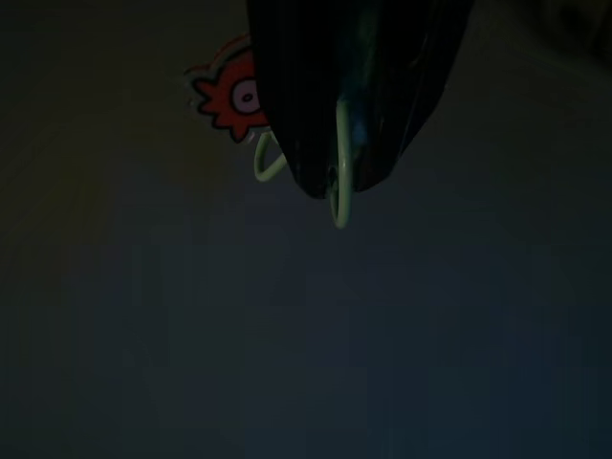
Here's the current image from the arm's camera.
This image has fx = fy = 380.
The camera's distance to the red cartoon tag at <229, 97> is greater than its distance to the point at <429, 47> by 4 centimetres.
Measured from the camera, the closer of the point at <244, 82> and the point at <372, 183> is the point at <372, 183>.
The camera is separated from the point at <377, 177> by 9 centimetres.
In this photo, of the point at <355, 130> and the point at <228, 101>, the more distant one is the point at <228, 101>.
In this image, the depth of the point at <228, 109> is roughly 10 centimetres.
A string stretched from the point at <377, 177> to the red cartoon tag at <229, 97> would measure 5 centimetres.
